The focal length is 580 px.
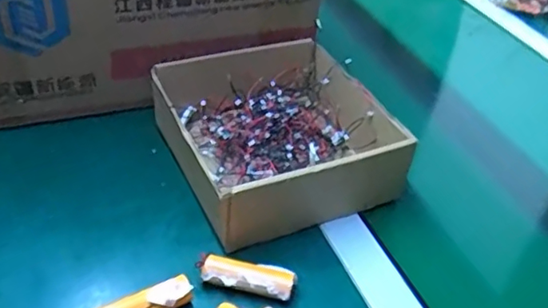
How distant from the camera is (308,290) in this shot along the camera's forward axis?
18.05 inches

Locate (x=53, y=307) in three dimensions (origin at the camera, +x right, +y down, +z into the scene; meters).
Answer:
(-0.168, 0.117, 0.438)

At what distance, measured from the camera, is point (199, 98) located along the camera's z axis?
23.98 inches

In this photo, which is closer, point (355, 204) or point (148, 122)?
point (355, 204)

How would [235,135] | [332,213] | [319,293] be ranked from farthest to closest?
[235,135]
[332,213]
[319,293]

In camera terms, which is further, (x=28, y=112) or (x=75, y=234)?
(x=28, y=112)

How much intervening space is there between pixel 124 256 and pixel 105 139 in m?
0.160

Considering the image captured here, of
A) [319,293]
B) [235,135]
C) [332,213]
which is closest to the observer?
[319,293]

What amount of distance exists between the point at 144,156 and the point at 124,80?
8.5 centimetres

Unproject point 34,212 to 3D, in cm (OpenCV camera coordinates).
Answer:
(-21.1, 5.2, 50.7)

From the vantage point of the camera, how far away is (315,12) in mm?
635

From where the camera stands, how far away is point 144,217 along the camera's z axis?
51.5cm

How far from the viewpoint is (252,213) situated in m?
0.467

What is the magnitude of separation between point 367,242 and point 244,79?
225mm

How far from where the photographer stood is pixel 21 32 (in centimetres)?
52.5

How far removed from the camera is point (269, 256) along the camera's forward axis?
1.589 ft

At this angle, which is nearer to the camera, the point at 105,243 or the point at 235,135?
the point at 105,243

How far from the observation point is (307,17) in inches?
25.01

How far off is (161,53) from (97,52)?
66 mm

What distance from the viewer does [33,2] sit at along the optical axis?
0.509 m

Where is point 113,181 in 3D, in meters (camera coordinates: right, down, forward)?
(-0.152, 0.026, 0.549)

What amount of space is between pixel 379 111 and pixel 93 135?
0.295 meters

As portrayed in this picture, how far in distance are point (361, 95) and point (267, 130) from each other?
0.337 ft
